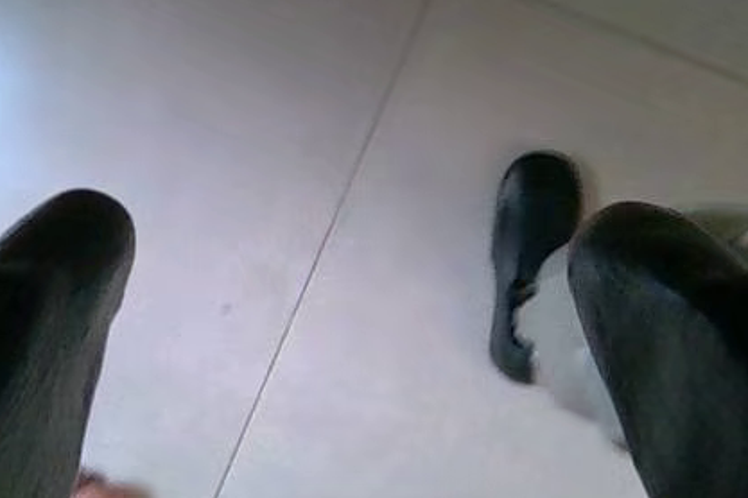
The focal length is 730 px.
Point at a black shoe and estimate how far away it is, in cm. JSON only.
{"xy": [528, 251], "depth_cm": 56.9}
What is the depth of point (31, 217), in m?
0.097
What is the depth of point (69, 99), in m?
0.669
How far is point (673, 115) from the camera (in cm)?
59.2
